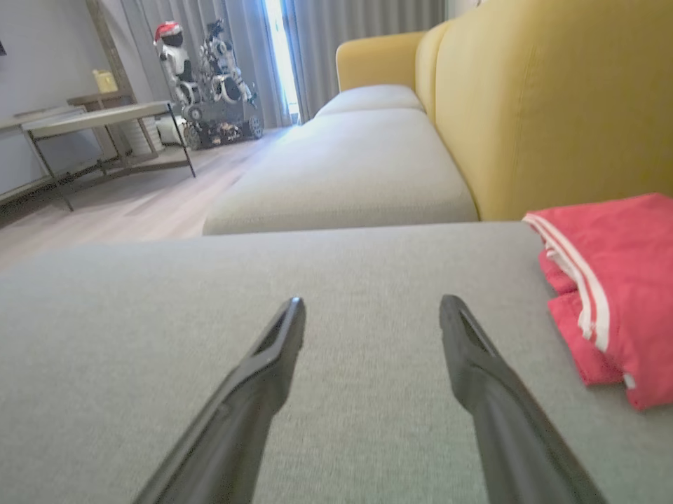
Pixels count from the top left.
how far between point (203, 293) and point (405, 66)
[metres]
Around 2.759m

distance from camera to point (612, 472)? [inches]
Around 6.4in

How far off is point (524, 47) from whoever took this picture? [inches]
Around 19.1in

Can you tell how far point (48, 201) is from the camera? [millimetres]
Around 2425mm

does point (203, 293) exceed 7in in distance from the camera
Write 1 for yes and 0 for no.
1

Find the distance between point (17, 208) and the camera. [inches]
Around 94.4in

